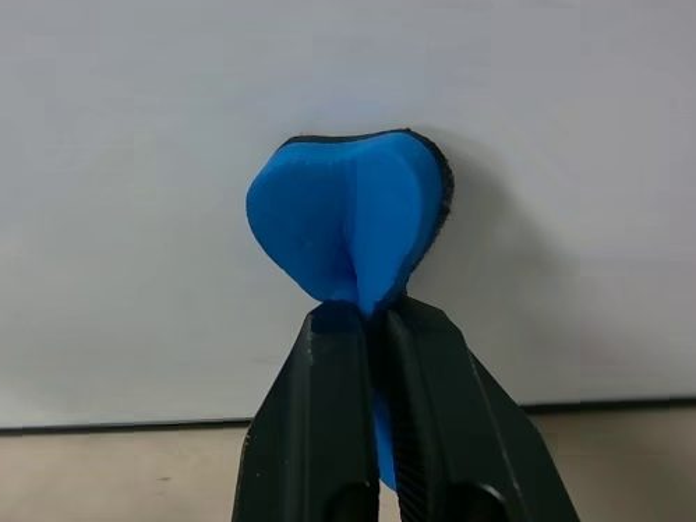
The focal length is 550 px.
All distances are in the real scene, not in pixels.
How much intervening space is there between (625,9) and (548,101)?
17mm

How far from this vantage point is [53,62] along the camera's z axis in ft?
0.306

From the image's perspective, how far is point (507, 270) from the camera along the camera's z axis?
11.8 cm

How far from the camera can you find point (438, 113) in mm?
98

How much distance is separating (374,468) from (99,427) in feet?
0.477

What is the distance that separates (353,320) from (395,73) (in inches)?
1.69

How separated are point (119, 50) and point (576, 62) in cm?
7.7

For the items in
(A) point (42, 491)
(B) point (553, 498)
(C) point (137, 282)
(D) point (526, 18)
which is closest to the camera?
(B) point (553, 498)

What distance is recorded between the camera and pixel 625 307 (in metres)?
0.125

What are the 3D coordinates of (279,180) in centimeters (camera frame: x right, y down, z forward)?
(-1.2, -1.4, 9.2)

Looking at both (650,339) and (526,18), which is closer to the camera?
(526,18)

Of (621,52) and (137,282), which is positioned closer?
(621,52)

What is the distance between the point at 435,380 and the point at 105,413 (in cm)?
13.5

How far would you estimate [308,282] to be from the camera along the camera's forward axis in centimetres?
9.9

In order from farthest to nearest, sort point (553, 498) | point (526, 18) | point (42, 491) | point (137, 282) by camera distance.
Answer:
1. point (42, 491)
2. point (137, 282)
3. point (526, 18)
4. point (553, 498)

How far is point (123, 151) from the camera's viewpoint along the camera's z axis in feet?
0.343

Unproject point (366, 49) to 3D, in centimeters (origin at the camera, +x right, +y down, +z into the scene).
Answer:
(0.3, -3.5, 9.1)

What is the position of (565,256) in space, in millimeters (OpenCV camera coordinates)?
(44, -1, 116)

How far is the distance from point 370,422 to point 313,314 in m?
0.024

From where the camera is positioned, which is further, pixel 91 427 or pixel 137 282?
pixel 91 427

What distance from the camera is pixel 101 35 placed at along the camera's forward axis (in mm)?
90

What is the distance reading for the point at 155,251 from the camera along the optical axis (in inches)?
4.72

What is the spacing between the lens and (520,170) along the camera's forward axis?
0.104 m
